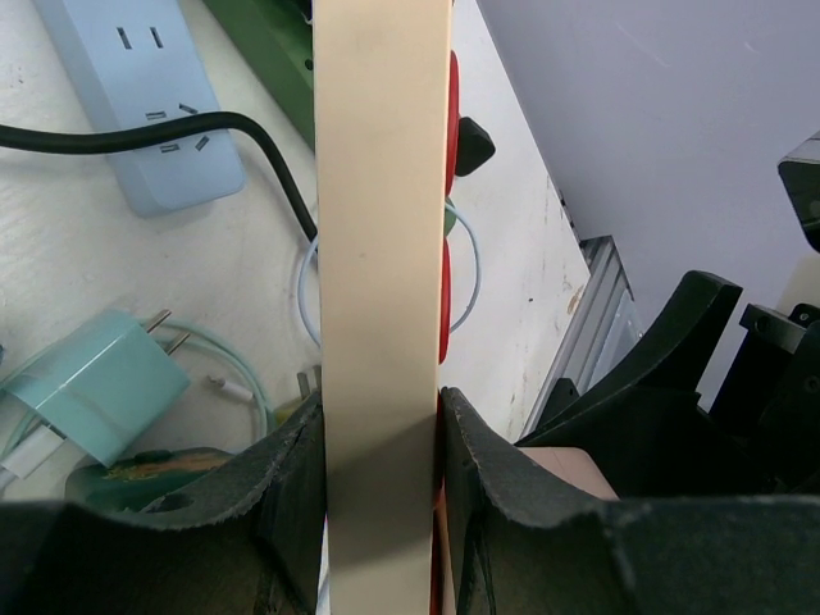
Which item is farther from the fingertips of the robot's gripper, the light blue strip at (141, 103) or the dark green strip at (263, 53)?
dark green strip

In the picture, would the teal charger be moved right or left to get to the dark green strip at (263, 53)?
right

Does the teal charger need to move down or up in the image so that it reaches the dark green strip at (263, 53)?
up

